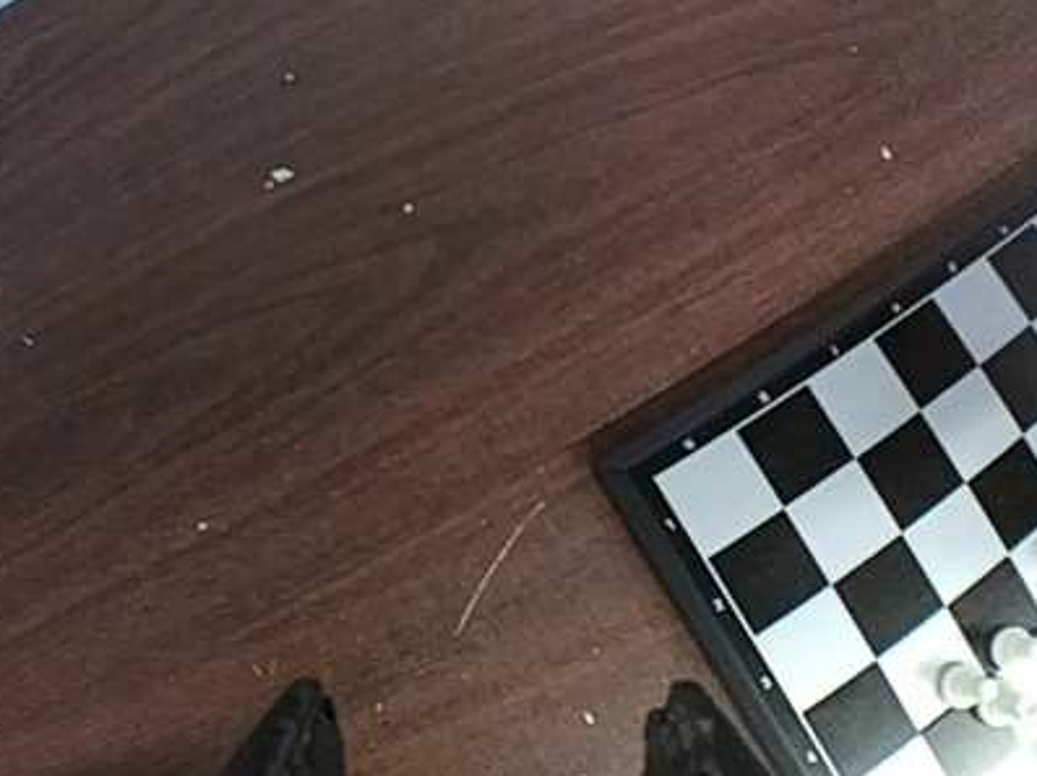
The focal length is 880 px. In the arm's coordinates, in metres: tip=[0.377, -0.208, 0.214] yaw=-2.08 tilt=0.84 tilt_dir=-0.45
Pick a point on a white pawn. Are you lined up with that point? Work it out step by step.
White pawn: pixel (962, 686)
Going straight down, the gripper lands at: (526, 665)
Offset right in the picture ~ 0.150 m
Offset up in the picture ~ -0.018 m
Picture right, in the arm's axes = (cos(yaw), sin(yaw)) = (cos(-2.08), sin(-2.08)) = (-0.487, -0.873)
Picture up, in the arm's axes = (-sin(yaw), cos(yaw)) = (0.873, -0.487)
Move = offset right * picture right + offset up * picture up = 0.150 * (-0.487, -0.873) + (-0.018) * (0.873, -0.487) = (-0.089, -0.122) m
Goal = tip + move = (0.377, -0.208) + (-0.089, -0.122) = (0.288, -0.330) m
Distance to move = sqrt((-0.089)**2 + (-0.122)**2) = 0.151 m
Lined up (within 0.02 m)? 0.151 >= 0.02, so no
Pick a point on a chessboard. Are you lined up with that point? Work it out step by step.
Chessboard: pixel (858, 506)
Going straight down, the gripper lands at: (526, 665)
Offset right in the picture ~ 0.115 m
Offset up in the picture ~ 0.049 m
Picture right, in the arm's axes = (cos(yaw), sin(yaw)) = (cos(-2.08), sin(-2.08)) = (-0.487, -0.873)
Picture up, in the arm's axes = (-sin(yaw), cos(yaw)) = (0.873, -0.487)
Move = offset right * picture right + offset up * picture up = 0.115 * (-0.487, -0.873) + 0.049 * (0.873, -0.487) = (-0.013, -0.124) m
Goal = tip + move = (0.377, -0.208) + (-0.013, -0.124) = (0.364, -0.332) m
Distance to move = sqrt((-0.013)**2 + (-0.124)**2) = 0.125 m
Lined up (within 0.02 m)? 0.125 >= 0.02, so no
